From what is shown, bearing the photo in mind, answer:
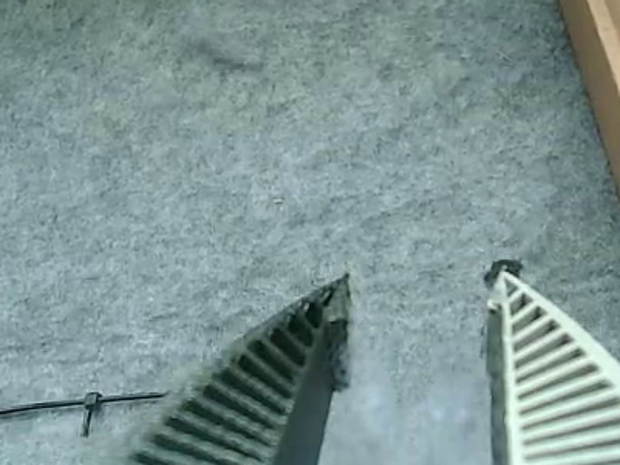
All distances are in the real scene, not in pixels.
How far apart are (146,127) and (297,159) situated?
0.213 feet

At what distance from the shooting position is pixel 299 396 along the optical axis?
0.108m

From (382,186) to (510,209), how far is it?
45 mm

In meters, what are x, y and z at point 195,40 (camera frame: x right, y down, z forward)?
(-0.046, -0.078, 0.286)

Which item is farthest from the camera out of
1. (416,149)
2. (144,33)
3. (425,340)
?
(144,33)

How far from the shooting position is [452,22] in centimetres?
25.9

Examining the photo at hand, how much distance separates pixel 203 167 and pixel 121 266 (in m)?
0.046

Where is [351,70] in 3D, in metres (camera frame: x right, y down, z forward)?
(0.016, -0.062, 0.263)

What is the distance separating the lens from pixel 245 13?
28.4 centimetres

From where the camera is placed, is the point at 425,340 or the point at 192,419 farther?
the point at 425,340

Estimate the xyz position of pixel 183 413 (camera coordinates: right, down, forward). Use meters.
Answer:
(-0.017, 0.025, 0.099)

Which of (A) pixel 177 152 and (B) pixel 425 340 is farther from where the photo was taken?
(A) pixel 177 152

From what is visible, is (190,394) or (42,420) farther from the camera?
(42,420)

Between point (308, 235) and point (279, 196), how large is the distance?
19 mm

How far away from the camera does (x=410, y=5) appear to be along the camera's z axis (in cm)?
26.6

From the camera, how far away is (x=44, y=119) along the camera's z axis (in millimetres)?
291

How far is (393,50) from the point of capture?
261 millimetres

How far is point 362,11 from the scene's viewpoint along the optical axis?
270 mm

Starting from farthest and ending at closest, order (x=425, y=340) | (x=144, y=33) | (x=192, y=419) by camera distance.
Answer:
(x=144, y=33) → (x=425, y=340) → (x=192, y=419)

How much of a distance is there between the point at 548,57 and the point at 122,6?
0.583 ft

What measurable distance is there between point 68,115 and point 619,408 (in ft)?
0.829

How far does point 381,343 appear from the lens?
0.745 feet

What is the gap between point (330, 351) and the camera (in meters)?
0.125
